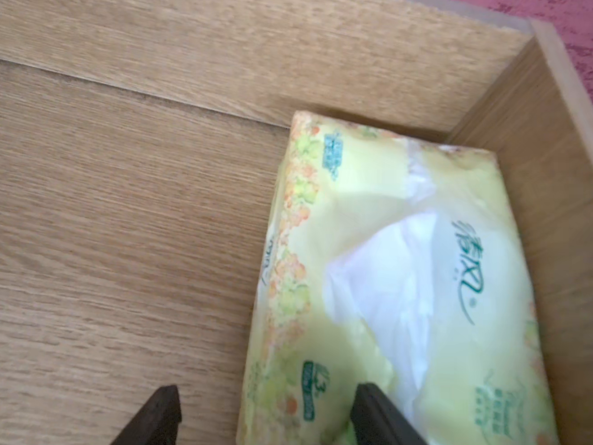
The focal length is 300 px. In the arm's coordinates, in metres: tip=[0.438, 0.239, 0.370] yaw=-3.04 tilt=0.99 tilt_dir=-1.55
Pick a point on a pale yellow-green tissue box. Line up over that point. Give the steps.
Pale yellow-green tissue box: pixel (397, 271)
Spot straight below the gripper: (264, 404)
Offset right in the image ≈ 0.041 m
Offset up in the image ≈ 0.035 m
Image right, in the arm's axes = (cos(yaw), sin(yaw)) = (cos(-3.04), sin(-3.04)) = (-0.995, -0.101)
Image up, in the arm's axes = (-sin(yaw), cos(yaw)) = (0.101, -0.995)
Move = offset right · image right + offset up · image up = 0.041 · (-0.995, -0.101) + 0.035 · (0.101, -0.995) = (-0.037, -0.039) m
New position = tip + move = (0.438, 0.239) + (-0.037, -0.039) = (0.401, 0.200) m
Length of the move = √((-0.037)² + (-0.039)²) = 0.054 m
Lined up before the move (within 0.02 m)? 0.054 ≥ 0.02, so no
